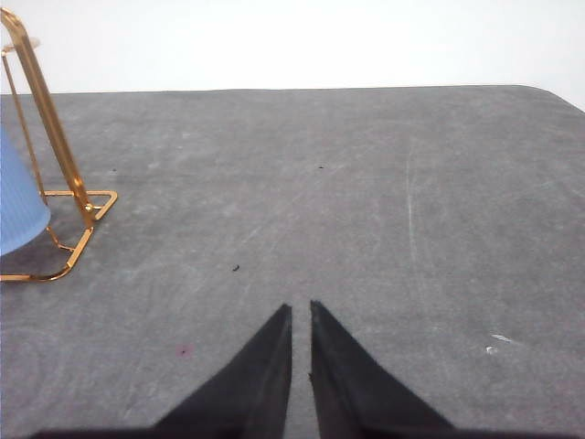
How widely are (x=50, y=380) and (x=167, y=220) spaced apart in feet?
0.52

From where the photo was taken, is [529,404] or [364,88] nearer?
[529,404]

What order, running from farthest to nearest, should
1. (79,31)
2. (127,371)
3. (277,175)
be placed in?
(79,31), (277,175), (127,371)

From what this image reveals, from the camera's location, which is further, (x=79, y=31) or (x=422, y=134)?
(x=79, y=31)

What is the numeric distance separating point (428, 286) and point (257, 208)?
165mm

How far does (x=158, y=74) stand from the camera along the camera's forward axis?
0.66 metres

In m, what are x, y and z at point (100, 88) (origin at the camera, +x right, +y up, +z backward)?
(-0.326, 0.212, -0.676)

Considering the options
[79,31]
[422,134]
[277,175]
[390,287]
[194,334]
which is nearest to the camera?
[194,334]

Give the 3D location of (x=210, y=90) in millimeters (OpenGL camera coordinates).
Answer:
(-146, 208, -672)

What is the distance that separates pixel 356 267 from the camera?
0.31 metres

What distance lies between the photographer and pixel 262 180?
16.48 inches

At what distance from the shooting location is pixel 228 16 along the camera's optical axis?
0.62m

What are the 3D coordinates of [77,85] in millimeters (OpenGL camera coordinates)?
(-362, 216, -675)

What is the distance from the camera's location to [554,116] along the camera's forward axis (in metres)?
0.55

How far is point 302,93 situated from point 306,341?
485 millimetres

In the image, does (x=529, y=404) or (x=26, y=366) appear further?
(x=26, y=366)

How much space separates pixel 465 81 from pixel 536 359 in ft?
1.76

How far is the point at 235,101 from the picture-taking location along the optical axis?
0.62 metres

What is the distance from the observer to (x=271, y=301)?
0.916 ft

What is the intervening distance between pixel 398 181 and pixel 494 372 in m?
0.22

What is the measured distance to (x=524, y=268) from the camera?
0.992 feet

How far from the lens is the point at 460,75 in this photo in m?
0.66
